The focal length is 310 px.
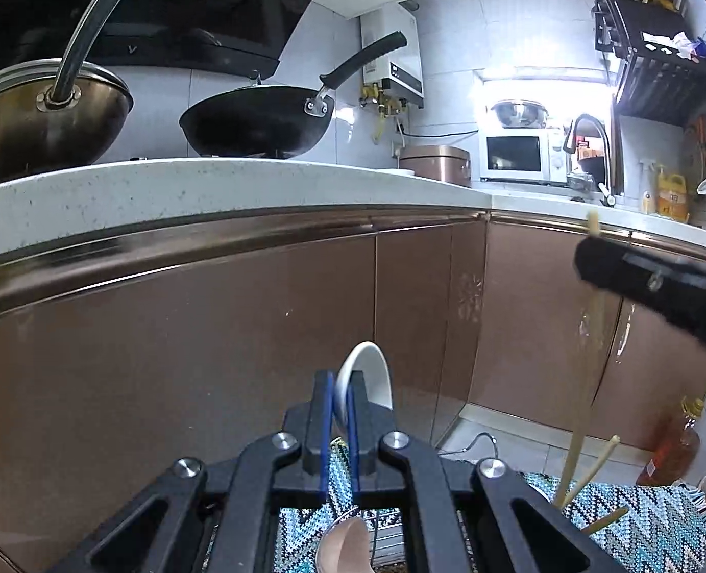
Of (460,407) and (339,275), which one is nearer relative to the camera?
(339,275)

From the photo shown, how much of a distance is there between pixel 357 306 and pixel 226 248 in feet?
0.659

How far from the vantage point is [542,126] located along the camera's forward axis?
3.561 feet

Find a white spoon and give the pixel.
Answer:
[368, 374]

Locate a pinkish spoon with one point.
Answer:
(360, 555)

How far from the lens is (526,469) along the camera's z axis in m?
0.772

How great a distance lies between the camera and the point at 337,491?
29.6cm

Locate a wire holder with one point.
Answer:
[388, 540]

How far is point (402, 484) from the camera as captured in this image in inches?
2.61

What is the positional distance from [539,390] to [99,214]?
3.623 ft

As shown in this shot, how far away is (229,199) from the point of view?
0.230 metres

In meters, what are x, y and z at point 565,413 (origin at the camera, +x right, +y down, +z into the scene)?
(0.703, 0.407, 0.793)

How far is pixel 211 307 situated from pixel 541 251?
858 millimetres

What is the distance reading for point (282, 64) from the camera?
859 mm

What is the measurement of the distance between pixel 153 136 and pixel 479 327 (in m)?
1.083

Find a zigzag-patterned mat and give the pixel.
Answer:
[651, 530]

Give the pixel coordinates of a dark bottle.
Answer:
[672, 453]

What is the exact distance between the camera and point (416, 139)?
1.460m

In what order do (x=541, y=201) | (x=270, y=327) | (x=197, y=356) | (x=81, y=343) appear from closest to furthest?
1. (x=81, y=343)
2. (x=197, y=356)
3. (x=270, y=327)
4. (x=541, y=201)

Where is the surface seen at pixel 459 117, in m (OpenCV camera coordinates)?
(0.526, -0.832, 1.317)

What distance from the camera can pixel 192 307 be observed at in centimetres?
22.4

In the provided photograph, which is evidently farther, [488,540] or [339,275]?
[339,275]
